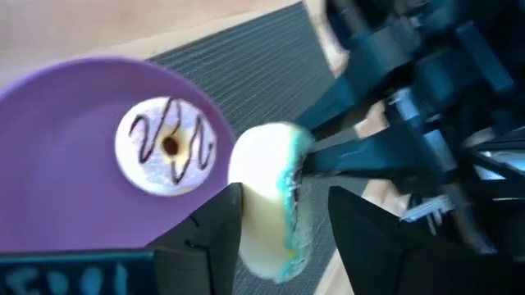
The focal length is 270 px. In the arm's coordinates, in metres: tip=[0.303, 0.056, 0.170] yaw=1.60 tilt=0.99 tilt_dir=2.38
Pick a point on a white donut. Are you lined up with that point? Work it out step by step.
White donut: pixel (274, 146)
Where the gripper would land, going straight down: (289, 196)
Offset right in the picture: about -0.005 m
Offset up in the picture: about 0.021 m
Picture right, in the arm's axes = (cos(yaw), sin(yaw)) = (cos(1.60), sin(1.60)) = (-0.029, 1.000)
Picture up, in the arm's axes = (-sin(yaw), cos(yaw)) = (-1.000, -0.029)
Move = offset right * picture right + offset up * picture up = -0.005 * (-0.029, 1.000) + 0.021 * (-1.000, -0.029) = (-0.021, -0.006) m
Goal = tip + move = (0.303, 0.056) + (-0.021, -0.006) = (0.282, 0.050) m
Distance to move = sqrt((-0.021)^2 + (-0.006)^2) = 0.022 m
Lined up (within 0.02 m)? 0.022 >= 0.02, so no
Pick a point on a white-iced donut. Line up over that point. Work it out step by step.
White-iced donut: pixel (166, 138)
Where the gripper would land, going straight down: (289, 196)
Offset right in the picture: about 0.008 m (measured in the arm's xy plane; from this camera angle, the point appears left of the landing spot)
Offset up in the picture: about 0.057 m
Picture right, in the arm's axes = (cos(yaw), sin(yaw)) = (cos(1.60), sin(1.60)) = (-0.029, 1.000)
Picture up, in the arm's axes = (-sin(yaw), cos(yaw)) = (-1.000, -0.029)
Move = offset right * picture right + offset up * picture up = 0.008 * (-0.029, 1.000) + 0.057 * (-1.000, -0.029) = (-0.057, 0.006) m
Goal = tip + move = (0.303, 0.056) + (-0.057, 0.006) = (0.246, 0.062) m
Distance to move = sqrt((-0.057)^2 + 0.006^2) = 0.057 m
Lined up to begin with (within 0.02 m)? 0.057 >= 0.02, so no
